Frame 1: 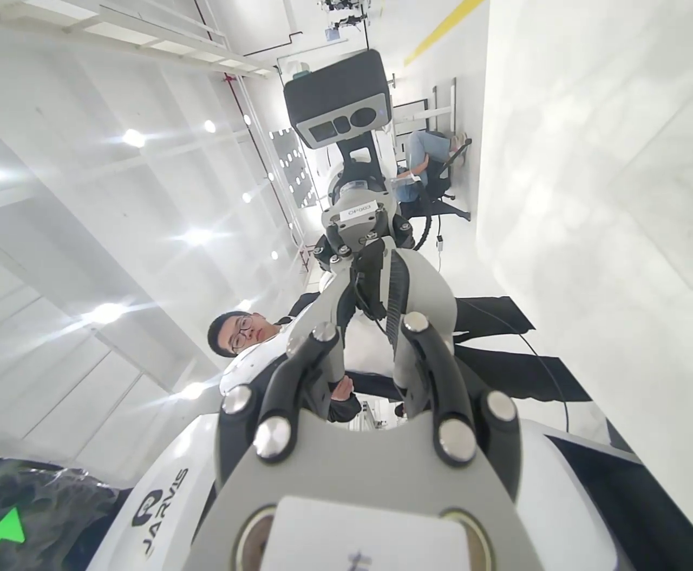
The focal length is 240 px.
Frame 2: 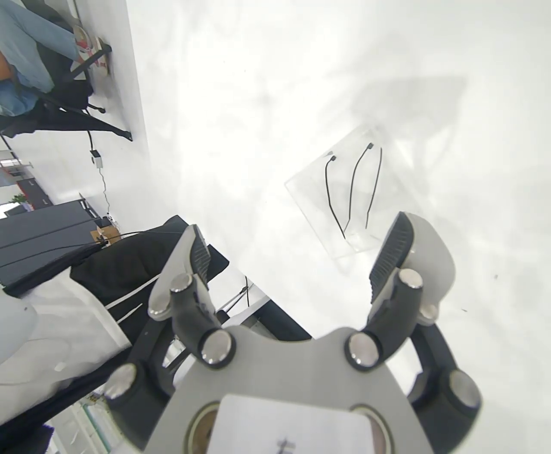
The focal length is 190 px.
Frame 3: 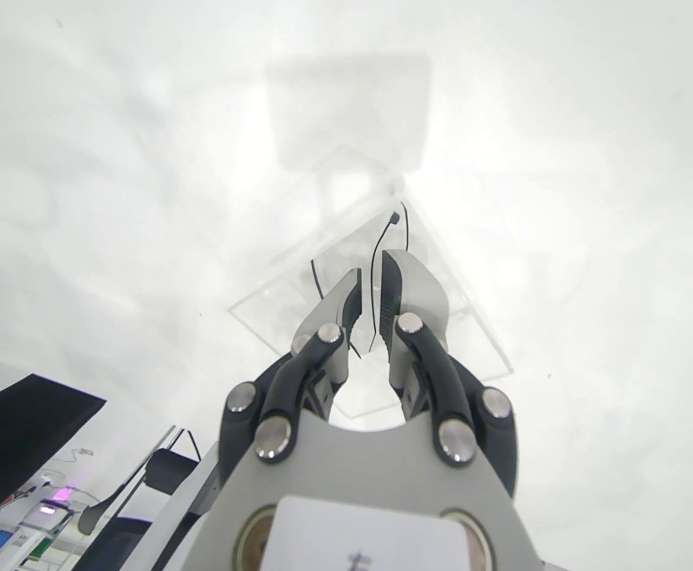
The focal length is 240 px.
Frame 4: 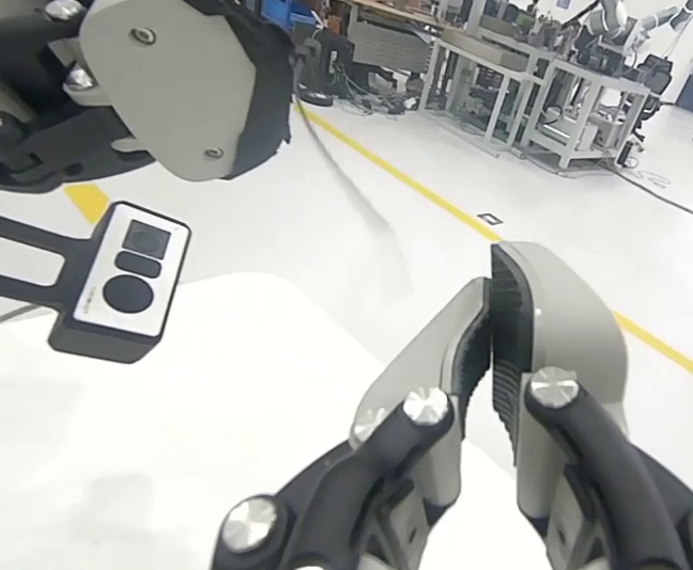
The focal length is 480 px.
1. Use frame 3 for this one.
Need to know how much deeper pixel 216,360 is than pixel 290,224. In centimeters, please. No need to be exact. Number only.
6
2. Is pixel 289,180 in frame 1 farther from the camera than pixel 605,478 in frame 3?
Yes
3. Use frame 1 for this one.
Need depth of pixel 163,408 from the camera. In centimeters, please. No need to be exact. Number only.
412
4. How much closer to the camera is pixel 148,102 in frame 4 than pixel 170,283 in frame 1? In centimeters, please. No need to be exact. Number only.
401
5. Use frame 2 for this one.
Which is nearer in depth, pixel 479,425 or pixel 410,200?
pixel 410,200
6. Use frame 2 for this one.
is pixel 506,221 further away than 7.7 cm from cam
Yes
